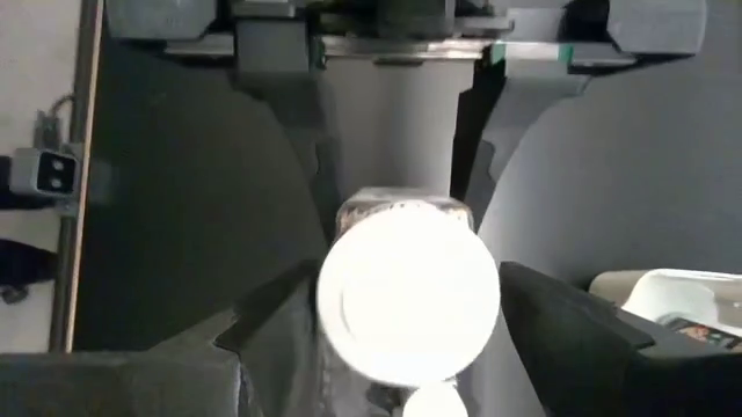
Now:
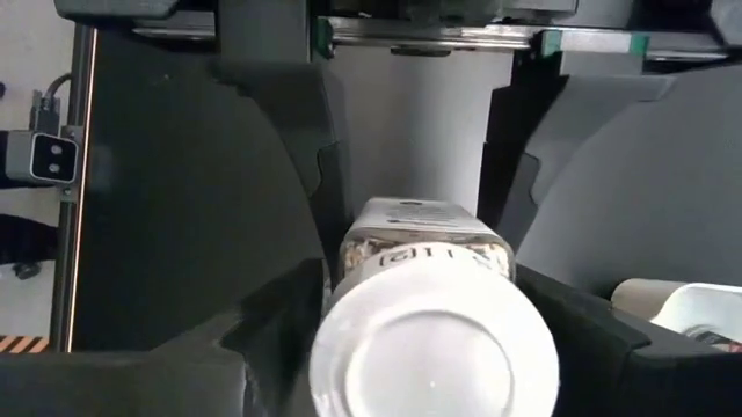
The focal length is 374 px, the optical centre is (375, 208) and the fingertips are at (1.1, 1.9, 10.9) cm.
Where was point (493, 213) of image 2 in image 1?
[461, 191]
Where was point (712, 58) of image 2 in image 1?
[625, 63]
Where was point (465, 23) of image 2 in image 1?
[428, 39]
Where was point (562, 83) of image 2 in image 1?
[503, 82]
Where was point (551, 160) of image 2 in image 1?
[502, 145]
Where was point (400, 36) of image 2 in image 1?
[379, 50]
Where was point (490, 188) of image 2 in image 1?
[458, 172]
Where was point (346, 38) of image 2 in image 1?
[335, 53]
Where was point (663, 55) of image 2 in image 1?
[589, 61]
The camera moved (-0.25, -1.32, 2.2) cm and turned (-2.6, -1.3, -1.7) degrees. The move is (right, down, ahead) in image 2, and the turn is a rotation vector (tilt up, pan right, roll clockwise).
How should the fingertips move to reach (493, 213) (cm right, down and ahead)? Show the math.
Same point in image 1: (461, 191)
Lens distortion: small
Corrected for the turn = (461, 191) rotated by (2.6, 1.3, 1.7) degrees = (471, 177)
Disparity in y = 177 − 213 = -36 px
Pixels from centre = 177 − 208 = -31 px
Depth = (focal length × move down − pixels from centre × move ahead) ÷ disparity = (374 × (-1.32) − (-31) × 2.2) ÷ (-36) = (-493.68 − (-68.2)) ÷ (-36) = -425.48 ÷ (-36) = 11.8 cm
Right of the camera = (x − centre x) × depth ÷ focal length = (493 − 375) × 11.8 ÷ 374 = 3.7 cm
Down from the camera = (y − centre y) × depth ÷ focal length = (213 − 208) × 11.8 ÷ 374 = 0.2 cm
From the fingertips = (right, down, depth) − fingertips = (3.7, 0.2, 11.8) − (1.1, 1.9, 10.9) = (2.6, -1.7, 0.9) cm
Between the fingers? maybe
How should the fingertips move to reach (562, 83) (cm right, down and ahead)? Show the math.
Same point in image 1: (503, 82)
Lens distortion: small
Corrected for the turn = (503, 82) rotated by (2.6, 1.3, 1.7) degrees = (519, 66)
Disparity in x = 519 − 562 = -43 px
Pixels from centre = 519 − 375 = 144 px
Depth = (focal length × move right − pixels from centre × move ahead) ÷ disparity = (374 × (-0.25) − 144 × 2.2) ÷ (-43) = (-93.5 − 316.8) ÷ (-43) = -410.3 ÷ (-43) = 9.5 cm
Right of the camera = (x − centre x) × depth ÷ focal length = (562 − 375) × 9.5 ÷ 374 = 4.8 cm
Down from the camera = (y − centre y) × depth ÷ focal length = (83 − 208) × 9.5 ÷ 374 = -3.2 cm
From the fingertips = (right, down, depth) − fingertips = (4.8, -3.2, 9.5) − (1.1, 1.9, 10.9) = (3.7, -5.1, -1.4) cm
Between the fingers? no
